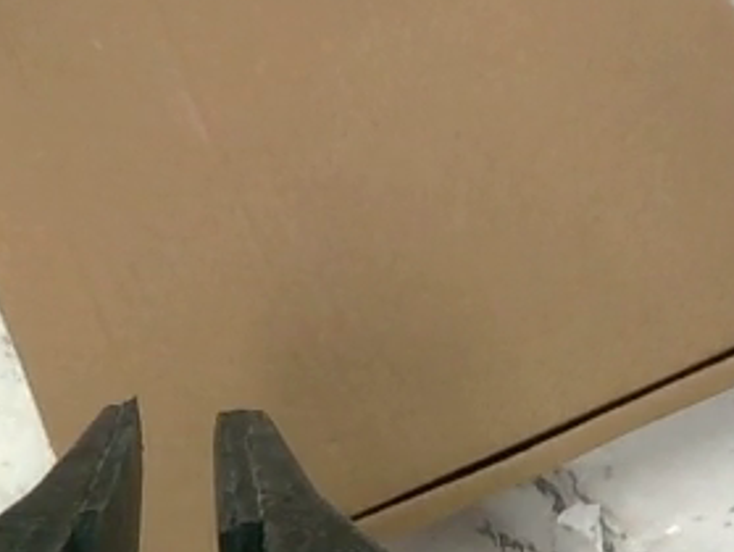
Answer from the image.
Q1. How far into the scene is the spot at x=424, y=161, counting from the camera?
[a] 99.6 cm
[b] 35.4 cm
[c] 59.3 cm
[d] 21.1 cm
A1. d

Q2. How far off is the spot at x=317, y=206 from whoever took this picture?
[a] 21.1 cm
[b] 29.8 cm
[c] 15.0 cm
[d] 41.9 cm
A2. a

Q3. Depth reading at the spot at x=85, y=274?
[a] 11.5 cm
[b] 21.4 cm
A3. b

Q4. Along the viewing direction, how far away is the spot at x=606, y=264?
[a] 66.7 cm
[b] 20.3 cm
[c] 11.2 cm
[d] 36.7 cm
A4. b

Q5. The spot at x=72, y=30 is how far from the camera?
[a] 63.8 cm
[b] 38.0 cm
[c] 107.2 cm
[d] 22.6 cm
A5. d

Q6. What depth does the camera see the spot at x=48, y=172 at?
[a] 22.0 cm
[b] 4.8 cm
[c] 10.3 cm
A6. a

Q7. Report the depth value at the spot at x=648, y=285.
[a] 34.8 cm
[b] 20.1 cm
A7. b

